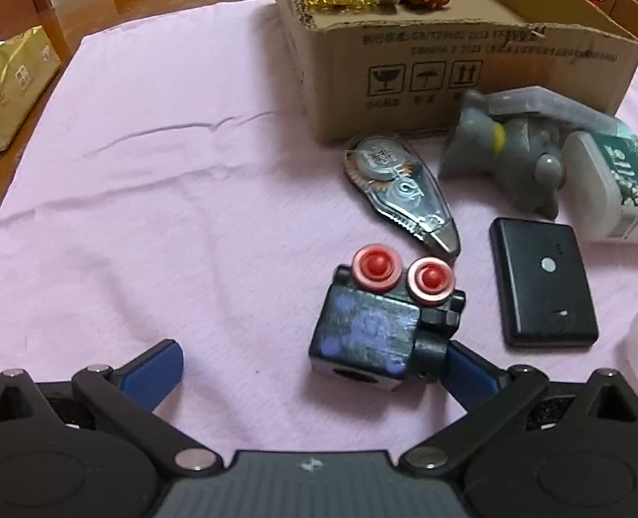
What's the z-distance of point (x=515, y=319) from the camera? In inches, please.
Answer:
Around 6.0 inches.
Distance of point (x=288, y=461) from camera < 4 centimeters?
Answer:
Nope
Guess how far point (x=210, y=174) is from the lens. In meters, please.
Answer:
The depth is 0.209 meters.
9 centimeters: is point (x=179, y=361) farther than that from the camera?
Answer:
Yep
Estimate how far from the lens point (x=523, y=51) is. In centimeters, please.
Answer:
Estimated at 17.8 centimeters.
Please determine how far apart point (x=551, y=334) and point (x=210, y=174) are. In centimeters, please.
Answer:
About 19.1 centimeters, straight-line.
